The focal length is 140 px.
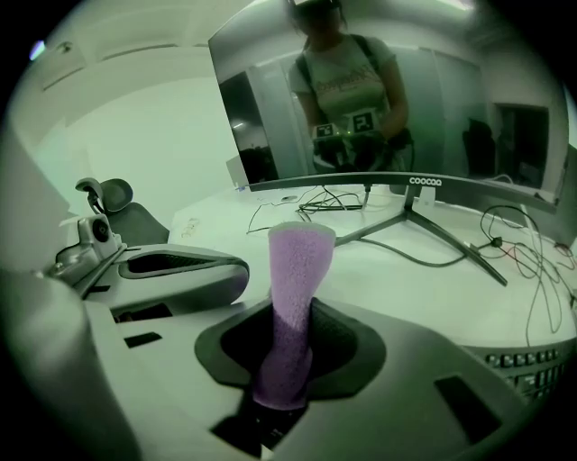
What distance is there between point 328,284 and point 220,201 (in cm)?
87.1

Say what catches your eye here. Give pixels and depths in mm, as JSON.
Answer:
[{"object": "cloth", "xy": [296, 280], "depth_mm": 91}]

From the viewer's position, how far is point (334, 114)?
0.139 meters

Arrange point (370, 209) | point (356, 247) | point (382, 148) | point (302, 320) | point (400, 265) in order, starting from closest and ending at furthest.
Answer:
1. point (302, 320)
2. point (382, 148)
3. point (400, 265)
4. point (356, 247)
5. point (370, 209)

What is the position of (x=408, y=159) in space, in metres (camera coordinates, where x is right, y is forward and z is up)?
(0.144, 0.126, 0.087)

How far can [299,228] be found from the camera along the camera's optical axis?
104 millimetres

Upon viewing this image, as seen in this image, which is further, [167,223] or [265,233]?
[167,223]

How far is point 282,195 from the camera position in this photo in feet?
1.921

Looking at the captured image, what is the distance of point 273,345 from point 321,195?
45.7 cm

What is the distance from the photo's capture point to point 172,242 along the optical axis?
0.417 m

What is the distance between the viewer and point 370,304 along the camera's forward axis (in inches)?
5.17

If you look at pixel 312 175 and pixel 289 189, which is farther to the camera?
pixel 289 189

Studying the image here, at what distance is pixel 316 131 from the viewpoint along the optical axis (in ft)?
0.532

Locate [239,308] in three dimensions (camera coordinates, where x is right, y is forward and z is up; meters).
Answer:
(-0.032, 0.073, -0.047)

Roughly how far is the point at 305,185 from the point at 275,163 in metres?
0.066

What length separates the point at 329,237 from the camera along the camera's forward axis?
10.8 cm

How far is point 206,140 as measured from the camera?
144.5 centimetres
